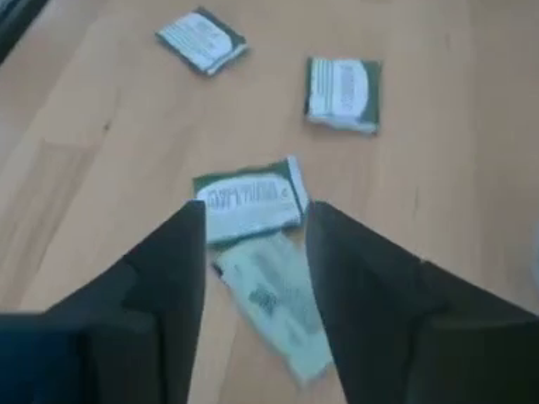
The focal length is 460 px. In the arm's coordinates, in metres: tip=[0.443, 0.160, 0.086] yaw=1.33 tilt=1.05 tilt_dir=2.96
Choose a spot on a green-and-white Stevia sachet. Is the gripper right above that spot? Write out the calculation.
Green-and-white Stevia sachet: pixel (200, 38)
Where the gripper would land: (263, 349)
Error right in the image: about -0.027 m
Error up in the image: about 0.180 m
Image right, in the arm's axes = (cos(yaw), sin(yaw)) = (cos(1.33), sin(1.33)) = (0.238, 0.971)
Image up, in the arm's axes = (-sin(yaw), cos(yaw)) = (-0.971, 0.238)
Move = error right * image right + error up * image up = -0.027 * (0.238, 0.971) + 0.180 * (-0.971, 0.238) = (-0.181, 0.017) m
New position = tip + move = (0.443, 0.160) + (-0.181, 0.017) = (0.262, 0.177) m
Length of the move = sqrt((-0.181)^2 + 0.017^2) = 0.182 m
Lined up (within 0.02 m)? 0.182 >= 0.02, so no
